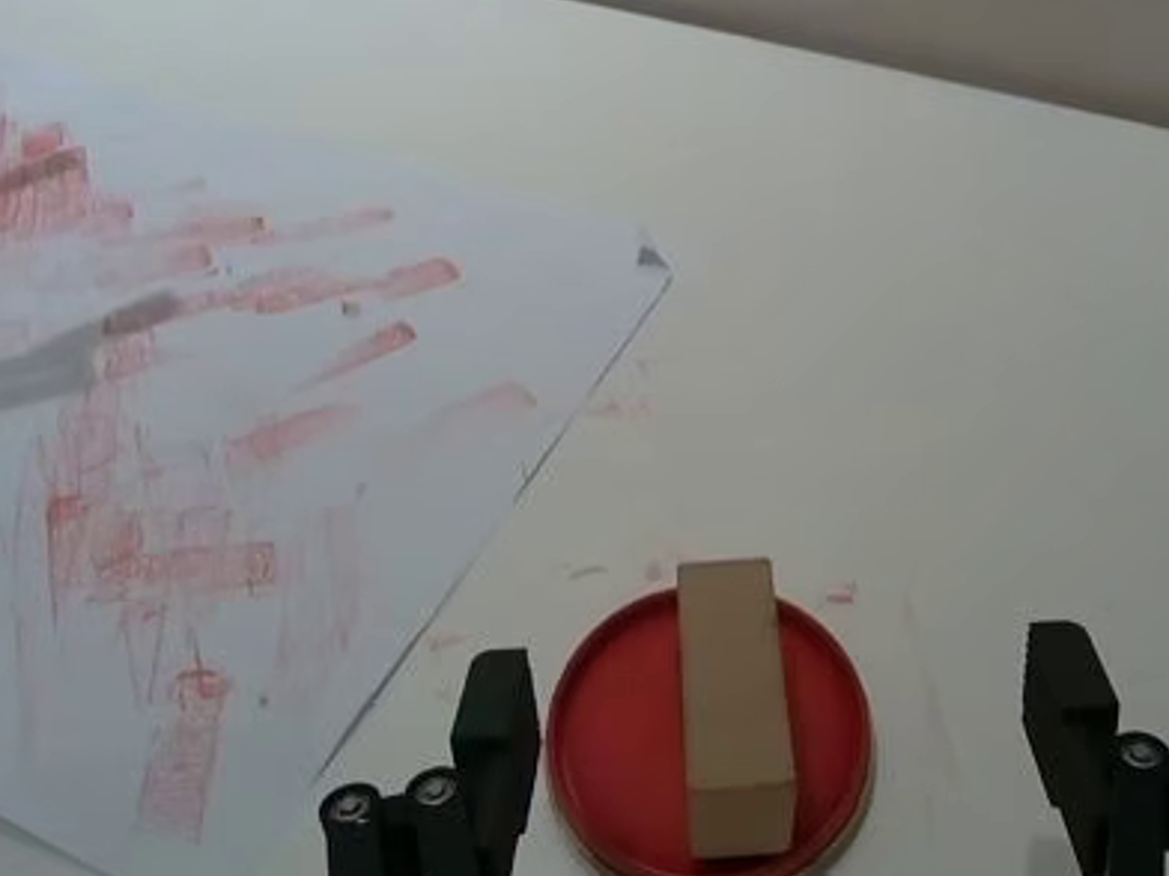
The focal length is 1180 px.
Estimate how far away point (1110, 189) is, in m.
0.39
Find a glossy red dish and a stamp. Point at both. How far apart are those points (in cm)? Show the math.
Glossy red dish: pixel (612, 761), depth ≈ 24.2 cm
Stamp: pixel (738, 701), depth ≈ 22.3 cm
Gap across the image ≈ 3.2 cm
Depth gap = 24.2 - 22.3 = 1.9 cm
Total distance = sqrt(gap across the image^2 + depth gap^2) = sqrt(3.2^2 + 1.9^2) = 3.7 cm
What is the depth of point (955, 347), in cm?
33.7
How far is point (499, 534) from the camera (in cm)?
28.8
